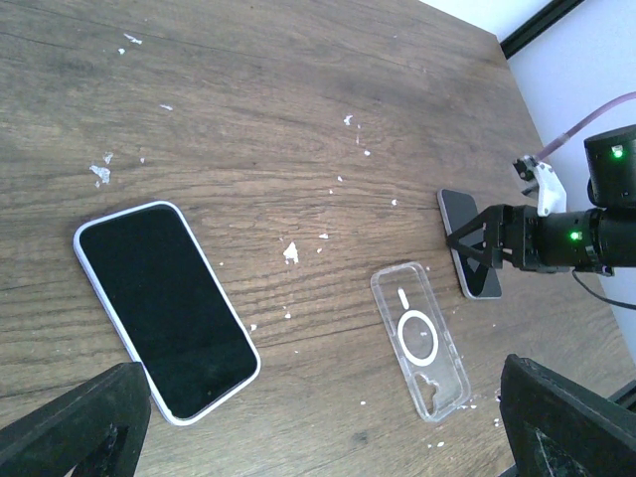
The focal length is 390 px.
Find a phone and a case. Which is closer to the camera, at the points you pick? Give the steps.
Phone: at (171, 312), depth ≈ 27.1 cm
Case: at (420, 338), depth ≈ 40.4 cm
Compare the depths: 27.1 < 40.4
Closer to the camera: phone
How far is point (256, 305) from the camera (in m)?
0.319
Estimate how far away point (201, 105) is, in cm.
35.6
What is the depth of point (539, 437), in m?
0.081
